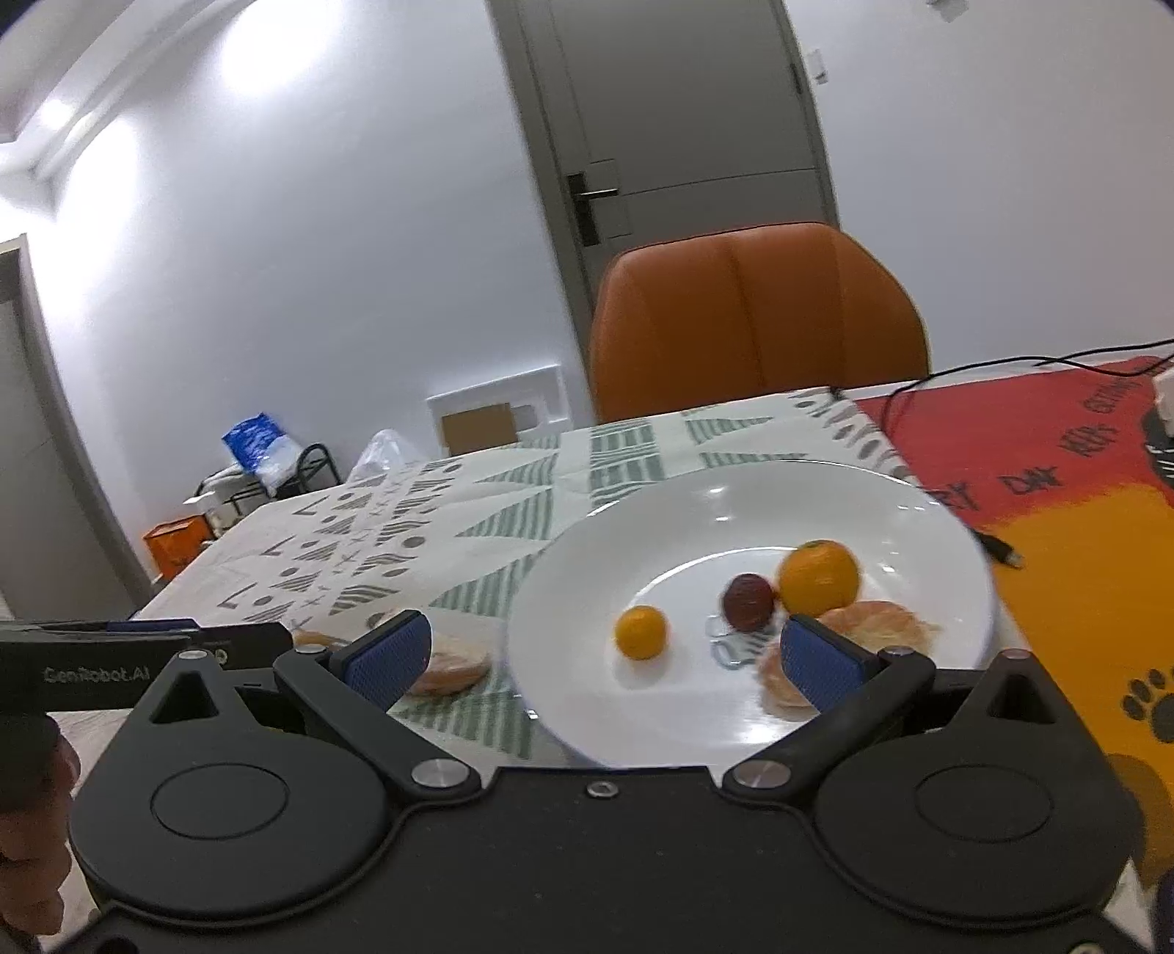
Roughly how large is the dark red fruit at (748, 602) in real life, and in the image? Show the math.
Physical span: about 2.5 cm
Endpoints: (748, 574), (748, 632)
Span in the image = 632 - 574 = 58 px
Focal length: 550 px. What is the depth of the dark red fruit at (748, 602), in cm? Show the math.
Distance = focal length * physical span / span in the image = 550 * 2.5 / 58 = 23.7 cm
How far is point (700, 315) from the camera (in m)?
0.716
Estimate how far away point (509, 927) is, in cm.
3.5
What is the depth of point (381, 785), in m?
0.052
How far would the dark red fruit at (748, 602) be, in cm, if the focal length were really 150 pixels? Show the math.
Distance = focal length * physical span / span in the image = 150 * 2.5 / 58 = 6.5 cm
